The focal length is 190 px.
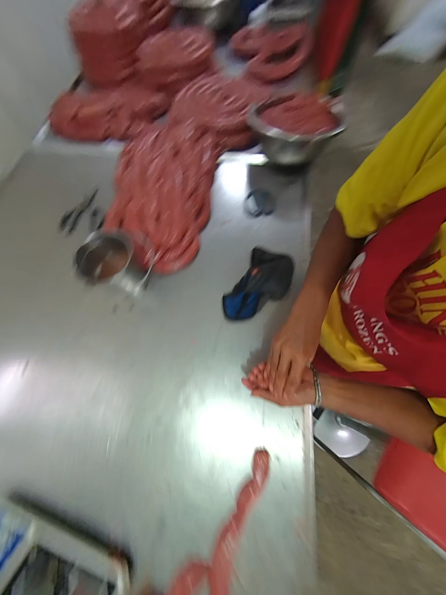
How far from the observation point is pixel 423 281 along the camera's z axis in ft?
0.655

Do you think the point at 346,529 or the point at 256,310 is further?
the point at 346,529

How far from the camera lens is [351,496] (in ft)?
2.957

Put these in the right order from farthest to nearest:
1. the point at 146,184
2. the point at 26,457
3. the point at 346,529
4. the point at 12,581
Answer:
the point at 26,457 → the point at 346,529 → the point at 146,184 → the point at 12,581

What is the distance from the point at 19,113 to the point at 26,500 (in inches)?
72.04

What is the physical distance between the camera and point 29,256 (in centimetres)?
82.8

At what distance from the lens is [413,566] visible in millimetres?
788

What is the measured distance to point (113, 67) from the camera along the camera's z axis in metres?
0.786

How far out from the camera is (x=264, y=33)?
84.7 centimetres

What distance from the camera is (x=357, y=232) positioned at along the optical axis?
32.4 cm

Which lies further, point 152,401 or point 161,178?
point 161,178

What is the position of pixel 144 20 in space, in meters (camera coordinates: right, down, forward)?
(-0.323, -1.135, 0.795)

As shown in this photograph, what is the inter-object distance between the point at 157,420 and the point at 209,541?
232 millimetres

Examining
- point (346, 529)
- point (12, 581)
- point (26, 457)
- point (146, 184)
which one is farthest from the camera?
point (26, 457)

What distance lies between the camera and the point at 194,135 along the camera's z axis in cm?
57.5

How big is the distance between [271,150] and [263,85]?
14.68 inches

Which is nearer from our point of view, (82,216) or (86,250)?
(86,250)

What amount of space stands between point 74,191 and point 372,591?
2.041 meters

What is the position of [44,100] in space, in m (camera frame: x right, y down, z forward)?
(-1.012, -1.116, 1.098)

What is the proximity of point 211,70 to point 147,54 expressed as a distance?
0.222 metres

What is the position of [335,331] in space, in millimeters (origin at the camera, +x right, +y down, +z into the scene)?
(279, 85, 479)

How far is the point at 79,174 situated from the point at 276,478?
110.7 centimetres

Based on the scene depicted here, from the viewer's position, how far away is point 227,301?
19.92 inches
